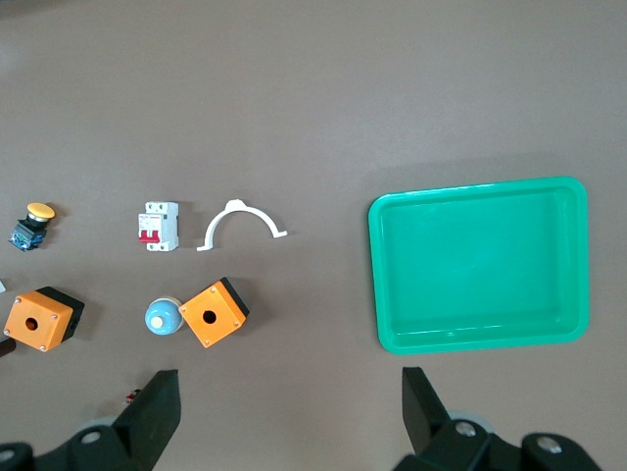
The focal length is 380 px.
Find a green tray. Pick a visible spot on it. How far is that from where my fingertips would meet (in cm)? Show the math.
Where the fingertips would meet: at (290, 375), depth ≈ 16.4 cm
Green tray: at (480, 265), depth ≈ 62.0 cm
Forward = object depth − fingertip depth = 62.0 − 16.4 = 45.6 cm
Right of the fingertips ≈ 28.1 cm
Down from the fingertips ≈ -1.3 cm
Distance = √(forward² + right² + down²) = √(45.6² + 28.1² + (-1.3)²) = 53.6 cm
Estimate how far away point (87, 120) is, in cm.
62.8
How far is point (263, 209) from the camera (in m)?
0.631
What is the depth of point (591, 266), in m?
0.610
